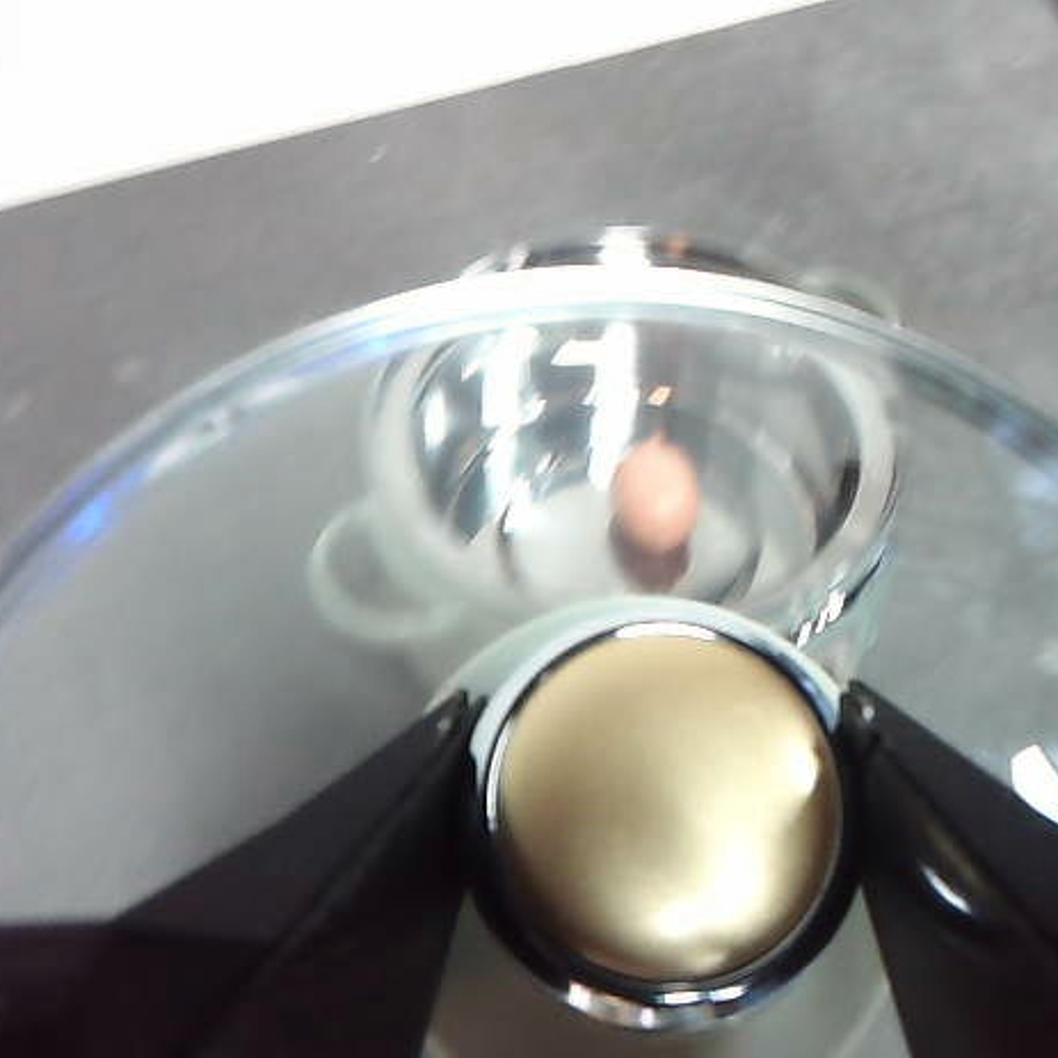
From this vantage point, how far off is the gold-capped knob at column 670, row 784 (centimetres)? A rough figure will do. 10 centimetres.
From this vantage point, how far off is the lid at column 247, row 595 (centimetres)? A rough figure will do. 53 centimetres.
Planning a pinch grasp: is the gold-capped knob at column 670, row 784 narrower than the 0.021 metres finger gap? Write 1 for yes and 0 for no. 0
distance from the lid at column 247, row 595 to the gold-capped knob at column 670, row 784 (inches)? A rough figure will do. Roughly 19 inches.
